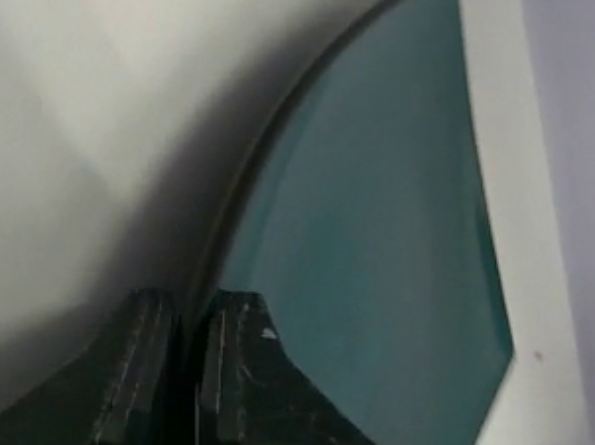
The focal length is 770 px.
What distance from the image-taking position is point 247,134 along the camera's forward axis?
18.6 cm

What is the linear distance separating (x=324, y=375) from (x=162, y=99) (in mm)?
84

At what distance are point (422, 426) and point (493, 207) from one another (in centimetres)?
14.8

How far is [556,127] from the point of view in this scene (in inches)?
19.86

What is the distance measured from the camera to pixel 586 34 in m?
0.445

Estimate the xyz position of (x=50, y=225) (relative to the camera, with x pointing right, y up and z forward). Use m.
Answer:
(-0.044, -0.001, 0.134)

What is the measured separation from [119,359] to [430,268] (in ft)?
0.564

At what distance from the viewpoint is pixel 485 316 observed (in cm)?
32.3

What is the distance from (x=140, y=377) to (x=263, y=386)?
19 millimetres

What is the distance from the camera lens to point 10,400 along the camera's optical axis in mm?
128

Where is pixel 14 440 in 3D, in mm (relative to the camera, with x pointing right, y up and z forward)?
(-28, -22, 74)

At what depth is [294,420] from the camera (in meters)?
0.084

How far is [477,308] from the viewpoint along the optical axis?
0.311 m

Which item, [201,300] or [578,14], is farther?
[578,14]

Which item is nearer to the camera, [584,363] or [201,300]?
[201,300]

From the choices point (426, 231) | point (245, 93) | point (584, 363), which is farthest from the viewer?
point (584, 363)

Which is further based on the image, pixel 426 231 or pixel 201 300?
pixel 426 231

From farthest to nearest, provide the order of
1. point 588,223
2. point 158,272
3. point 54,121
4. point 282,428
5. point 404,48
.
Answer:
point 588,223, point 404,48, point 158,272, point 54,121, point 282,428

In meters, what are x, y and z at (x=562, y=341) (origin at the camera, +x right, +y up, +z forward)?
(0.186, -0.085, 0.566)

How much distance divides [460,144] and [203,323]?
0.533ft

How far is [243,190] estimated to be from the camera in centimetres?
16.1

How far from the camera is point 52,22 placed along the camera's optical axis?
0.131 metres
